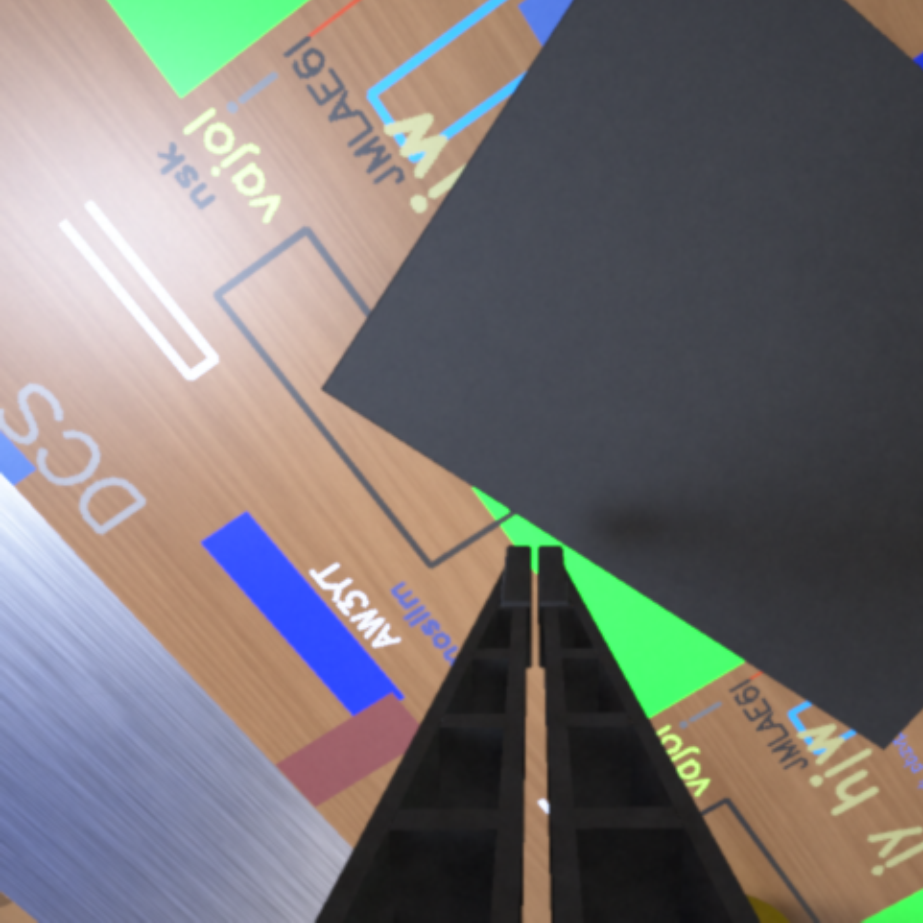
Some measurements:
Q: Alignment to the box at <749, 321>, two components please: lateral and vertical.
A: right: 1.9 inches; up: 1.9 inches
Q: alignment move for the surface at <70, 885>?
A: left: 5.8 inches; down: 5.2 inches
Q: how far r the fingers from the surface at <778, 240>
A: 3.5 inches
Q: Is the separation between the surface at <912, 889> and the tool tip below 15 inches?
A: yep
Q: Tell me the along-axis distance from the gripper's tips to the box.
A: 1.0 inches
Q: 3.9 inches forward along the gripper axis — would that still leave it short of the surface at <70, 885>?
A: nope
